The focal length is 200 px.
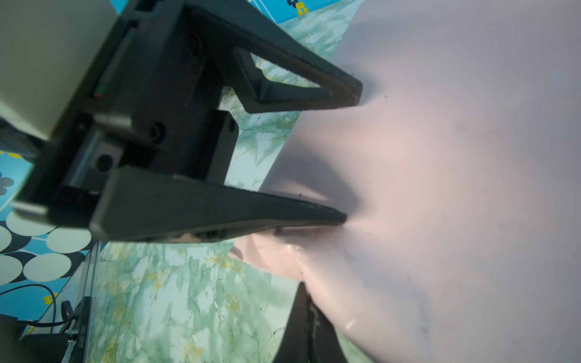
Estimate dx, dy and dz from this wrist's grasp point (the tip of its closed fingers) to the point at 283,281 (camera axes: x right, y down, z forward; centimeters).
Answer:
(-1.7, 3.6, 8.6)

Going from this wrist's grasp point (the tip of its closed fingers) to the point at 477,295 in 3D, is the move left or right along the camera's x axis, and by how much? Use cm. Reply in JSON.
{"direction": "right", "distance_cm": 5.2}

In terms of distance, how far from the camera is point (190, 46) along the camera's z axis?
0.08 metres

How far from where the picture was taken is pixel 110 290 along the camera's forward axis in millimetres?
378

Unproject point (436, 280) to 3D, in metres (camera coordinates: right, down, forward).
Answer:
(0.044, 0.031, 0.066)

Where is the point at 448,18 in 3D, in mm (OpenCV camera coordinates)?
(76, -78, 106)

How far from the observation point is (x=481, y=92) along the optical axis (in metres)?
0.08

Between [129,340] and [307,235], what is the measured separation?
354 millimetres

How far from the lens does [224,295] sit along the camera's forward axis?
0.21 meters

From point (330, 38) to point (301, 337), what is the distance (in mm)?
389

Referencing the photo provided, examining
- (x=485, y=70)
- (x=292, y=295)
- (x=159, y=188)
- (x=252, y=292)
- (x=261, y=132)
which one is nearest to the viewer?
(x=159, y=188)

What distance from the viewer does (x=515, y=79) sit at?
0.08m

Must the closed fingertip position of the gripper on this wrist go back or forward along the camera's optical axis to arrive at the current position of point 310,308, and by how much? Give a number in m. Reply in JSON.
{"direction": "back", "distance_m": 0.021}

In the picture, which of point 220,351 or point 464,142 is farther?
point 220,351

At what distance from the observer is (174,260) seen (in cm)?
30.0

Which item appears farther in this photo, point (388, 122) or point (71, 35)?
point (388, 122)

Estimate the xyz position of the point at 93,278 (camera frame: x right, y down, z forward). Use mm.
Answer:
(-471, 211, 456)

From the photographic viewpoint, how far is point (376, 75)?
113mm

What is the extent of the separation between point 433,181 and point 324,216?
4.4 cm

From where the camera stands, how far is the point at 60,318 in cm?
38.0

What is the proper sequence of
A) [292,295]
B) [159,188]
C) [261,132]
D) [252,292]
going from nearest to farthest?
[159,188] → [292,295] → [252,292] → [261,132]

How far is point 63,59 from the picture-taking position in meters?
0.06

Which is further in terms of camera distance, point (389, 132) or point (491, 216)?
point (389, 132)

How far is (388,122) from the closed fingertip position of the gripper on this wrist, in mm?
85

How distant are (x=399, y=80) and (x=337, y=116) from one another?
3.4cm
